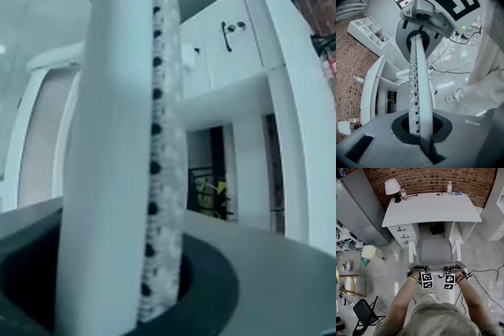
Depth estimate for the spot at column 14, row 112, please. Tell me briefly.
That's 70.6 cm.
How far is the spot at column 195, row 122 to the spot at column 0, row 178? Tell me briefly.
88.8 cm or so.
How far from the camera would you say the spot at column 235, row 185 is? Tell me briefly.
139.7 cm from the camera.
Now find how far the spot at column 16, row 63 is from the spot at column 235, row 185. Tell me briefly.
Roughly 126.7 cm in a straight line.
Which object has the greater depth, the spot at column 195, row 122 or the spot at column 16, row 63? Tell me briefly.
The spot at column 195, row 122.
